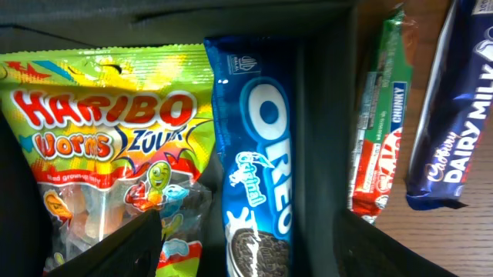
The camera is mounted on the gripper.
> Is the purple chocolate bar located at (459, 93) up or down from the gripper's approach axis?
Up.
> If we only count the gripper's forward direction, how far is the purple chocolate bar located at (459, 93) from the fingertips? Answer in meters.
0.073 meters.
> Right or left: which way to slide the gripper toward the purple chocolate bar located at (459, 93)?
Right.
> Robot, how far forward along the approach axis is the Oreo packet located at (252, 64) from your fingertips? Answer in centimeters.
6.1 centimeters.
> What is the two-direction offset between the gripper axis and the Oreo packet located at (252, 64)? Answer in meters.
0.004 meters right; 0.052 meters up.
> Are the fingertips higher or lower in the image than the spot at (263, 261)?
Higher.
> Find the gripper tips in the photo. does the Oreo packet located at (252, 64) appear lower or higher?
Higher.
